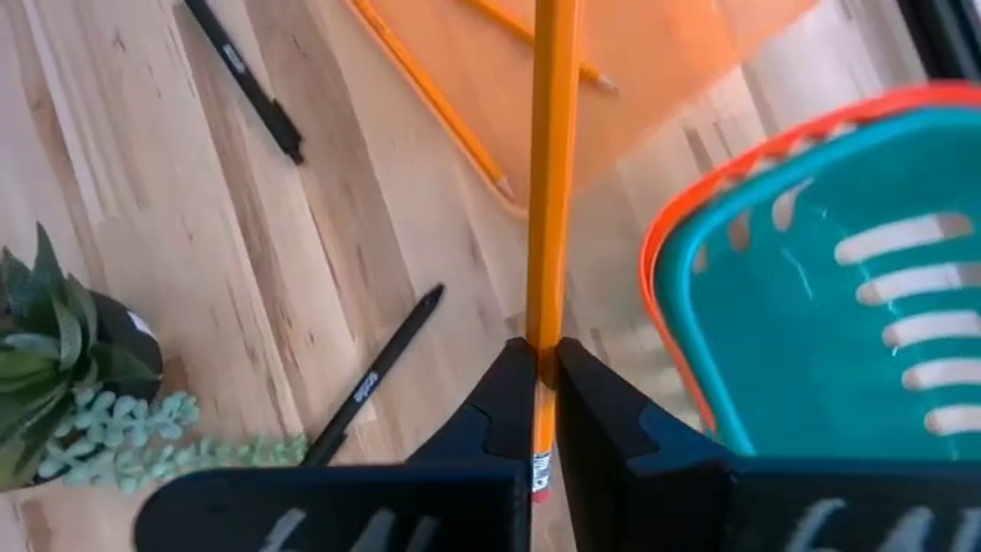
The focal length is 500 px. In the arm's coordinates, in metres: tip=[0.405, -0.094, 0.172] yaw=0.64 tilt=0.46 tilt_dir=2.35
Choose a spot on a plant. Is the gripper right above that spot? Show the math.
Plant: pixel (69, 361)
Going straight down, the gripper lands at: (539, 338)
Gap right in the image ≈ -0.208 m
Gap up in the image ≈ -0.010 m
Image right, in the arm's axes = (cos(yaw), sin(yaw)) = (cos(0.64), sin(0.64)) = (0.802, 0.597)
Image up, in the arm's axes = (-sin(yaw), cos(yaw)) = (-0.597, 0.802)
Move = gap right × image right + gap up × image up = -0.208 × (0.802, 0.597) + (-0.010) × (-0.597, 0.802) = (-0.161, -0.132) m
Goal = tip + move = (0.405, -0.094) + (-0.161, -0.132) = (0.244, -0.226) m
Length of the move = √((-0.161)² + (-0.132)²) = 0.208 m
Lined up (within 0.02 m)? 0.208 ≥ 0.02, so no
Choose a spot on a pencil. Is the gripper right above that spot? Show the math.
Pencil: pixel (551, 170)
Going straight down, the gripper lands at: (539, 338)
Gap right in the image ≈ 0.000 m
Gap up in the image ≈ 0.035 m
Image right, in the arm's axes = (cos(yaw), sin(yaw)) = (cos(0.64), sin(0.64)) = (0.802, 0.597)
Image up, in the arm's axes = (-sin(yaw), cos(yaw)) = (-0.597, 0.802)
Move = gap right × image right + gap up × image up = 0.000 × (0.802, 0.597) + 0.035 × (-0.597, 0.802) = (-0.021, 0.028) m
Goal = tip + move = (0.405, -0.094) + (-0.021, 0.028) = (0.384, -0.066) m
Length of the move = √((-0.021)² + 0.028²) = 0.035 m
Lined up (within 0.02 m)? 0.035 ≥ 0.02, so no
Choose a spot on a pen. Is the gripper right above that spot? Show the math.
Pen: pixel (371, 376)
Going straight down, the gripper lands at: (539, 338)
Gap right in the image ≈ -0.095 m
Gap up in the image ≈ -0.022 m
Image right, in the arm's axes = (cos(yaw), sin(yaw)) = (cos(0.64), sin(0.64)) = (0.802, 0.597)
Image up, in the arm's axes = (-sin(yaw), cos(yaw)) = (-0.597, 0.802)
Move = gap right × image right + gap up × image up = -0.095 × (0.802, 0.597) + (-0.022) × (-0.597, 0.802) = (-0.063, -0.074) m
Goal = tip + move = (0.405, -0.094) + (-0.063, -0.074) = (0.342, -0.168) m
Length of the move = √((-0.063)² + (-0.074)²) = 0.097 m
Lined up (within 0.02 m)? 0.097 ≥ 0.02, so no
